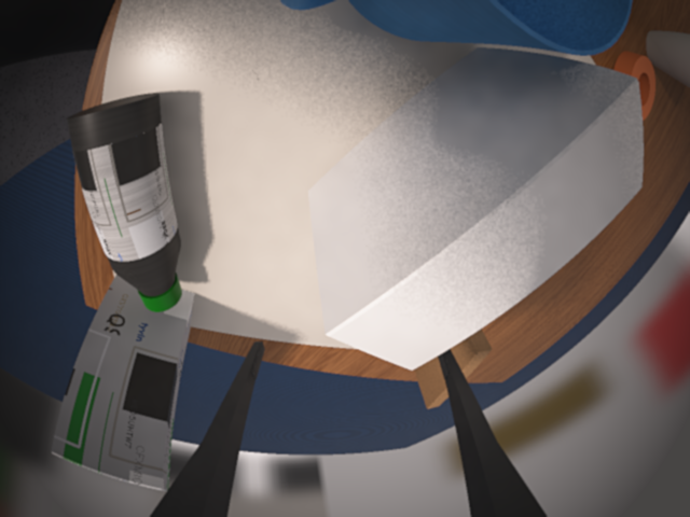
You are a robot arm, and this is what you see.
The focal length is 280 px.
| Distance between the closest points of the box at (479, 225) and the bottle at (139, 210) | 8 centimetres |
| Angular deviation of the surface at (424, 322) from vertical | 90 deg |
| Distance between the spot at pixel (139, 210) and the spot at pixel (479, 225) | 13 centimetres |
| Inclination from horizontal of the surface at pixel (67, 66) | 90 deg |
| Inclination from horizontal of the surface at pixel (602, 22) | 90 deg |
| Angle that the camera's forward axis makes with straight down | 41 deg |
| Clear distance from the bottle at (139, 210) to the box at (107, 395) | 1 centimetre |
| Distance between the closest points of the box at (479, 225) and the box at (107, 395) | 12 centimetres |
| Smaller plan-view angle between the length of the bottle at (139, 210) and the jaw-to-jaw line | 81 deg |
